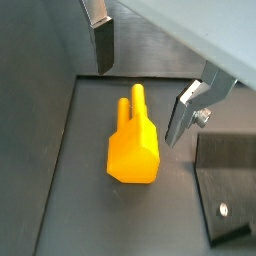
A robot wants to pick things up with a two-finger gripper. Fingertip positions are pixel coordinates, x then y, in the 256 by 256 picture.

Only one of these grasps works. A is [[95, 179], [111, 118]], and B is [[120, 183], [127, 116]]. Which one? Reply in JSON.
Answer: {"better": "B", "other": "slips"}

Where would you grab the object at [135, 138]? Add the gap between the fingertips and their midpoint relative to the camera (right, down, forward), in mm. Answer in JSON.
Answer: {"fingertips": [[131, 113], [134, 190]], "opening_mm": 88, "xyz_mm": [10, 18, 206]}

